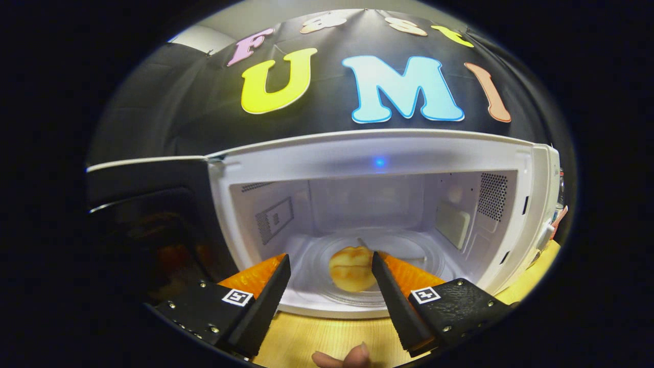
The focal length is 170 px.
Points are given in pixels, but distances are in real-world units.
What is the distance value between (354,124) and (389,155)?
36.0cm

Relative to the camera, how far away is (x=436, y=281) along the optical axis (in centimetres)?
7.9

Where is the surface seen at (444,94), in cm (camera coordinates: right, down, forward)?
(33.2, -32.4, 32.3)

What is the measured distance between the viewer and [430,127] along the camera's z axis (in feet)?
1.174

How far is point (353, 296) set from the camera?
0.509 feet

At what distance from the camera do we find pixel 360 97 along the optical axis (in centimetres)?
38.9

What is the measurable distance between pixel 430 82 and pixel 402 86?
0.341ft

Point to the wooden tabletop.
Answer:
(327, 337)

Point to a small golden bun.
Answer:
[351, 268]

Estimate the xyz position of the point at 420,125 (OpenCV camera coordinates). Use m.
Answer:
(0.236, -0.195, 0.365)

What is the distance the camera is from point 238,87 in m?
0.446

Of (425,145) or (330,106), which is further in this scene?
(330,106)

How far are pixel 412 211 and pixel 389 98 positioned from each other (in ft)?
1.131

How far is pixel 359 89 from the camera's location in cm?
38.5

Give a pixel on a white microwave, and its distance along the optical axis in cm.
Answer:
(388, 153), 9.1 cm

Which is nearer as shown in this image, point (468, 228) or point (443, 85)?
point (468, 228)

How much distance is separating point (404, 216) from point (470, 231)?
0.207 m

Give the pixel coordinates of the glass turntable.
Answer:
(414, 255)

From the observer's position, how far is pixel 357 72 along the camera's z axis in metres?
0.374

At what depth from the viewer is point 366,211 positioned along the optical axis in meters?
0.379

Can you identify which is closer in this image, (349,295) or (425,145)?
(425,145)
